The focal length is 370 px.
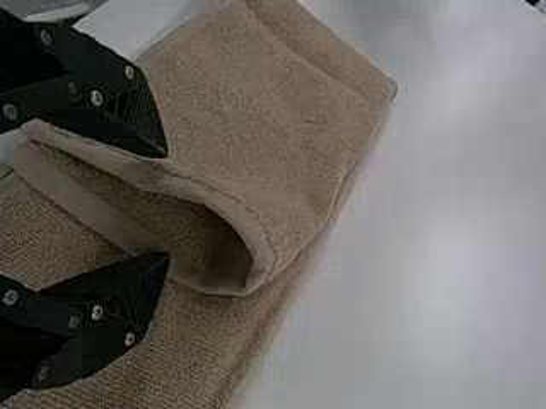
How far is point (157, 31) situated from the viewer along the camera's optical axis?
0.291 m

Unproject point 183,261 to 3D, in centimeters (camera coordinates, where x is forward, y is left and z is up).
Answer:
(20.8, 4.9, -3.2)

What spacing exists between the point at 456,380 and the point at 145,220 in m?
0.223

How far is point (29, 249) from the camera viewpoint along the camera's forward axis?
188mm

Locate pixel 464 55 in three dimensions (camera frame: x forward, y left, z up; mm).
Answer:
(461, -249, 194)

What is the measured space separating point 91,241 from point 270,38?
22.0 centimetres

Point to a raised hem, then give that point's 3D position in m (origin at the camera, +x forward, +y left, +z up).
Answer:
[222,200], at (0.191, 0.025, 0.002)

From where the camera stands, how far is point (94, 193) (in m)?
0.208

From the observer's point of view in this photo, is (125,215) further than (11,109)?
Yes

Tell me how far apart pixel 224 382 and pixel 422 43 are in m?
0.429

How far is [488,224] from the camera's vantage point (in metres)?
0.323

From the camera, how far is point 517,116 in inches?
17.24

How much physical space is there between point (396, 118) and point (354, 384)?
0.241 metres

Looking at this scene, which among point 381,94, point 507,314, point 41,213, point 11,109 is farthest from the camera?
point 381,94

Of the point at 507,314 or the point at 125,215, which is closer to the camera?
the point at 125,215

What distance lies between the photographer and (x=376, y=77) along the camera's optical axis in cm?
33.5

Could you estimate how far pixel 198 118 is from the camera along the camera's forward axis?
0.839 ft

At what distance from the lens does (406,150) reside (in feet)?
1.081
